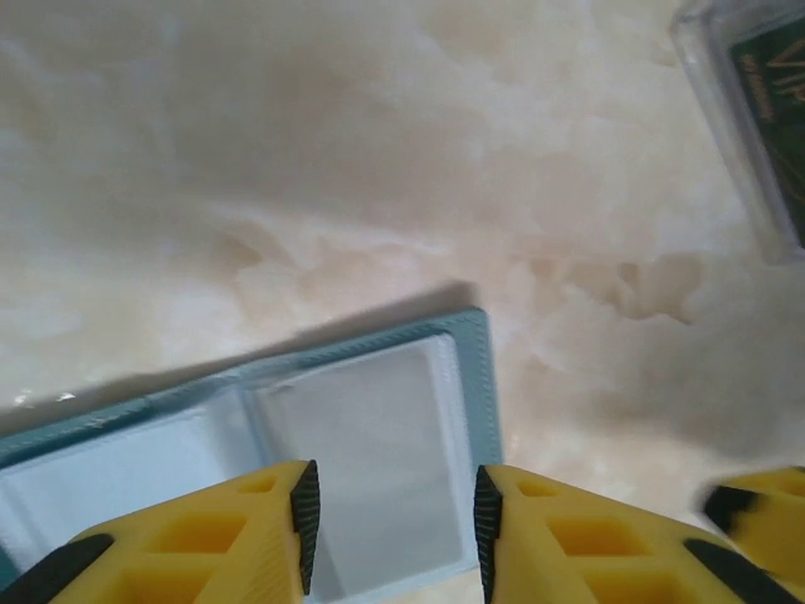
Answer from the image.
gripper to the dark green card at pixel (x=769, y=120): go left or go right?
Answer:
right
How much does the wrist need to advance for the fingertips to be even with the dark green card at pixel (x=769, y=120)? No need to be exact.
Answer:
10 centimetres
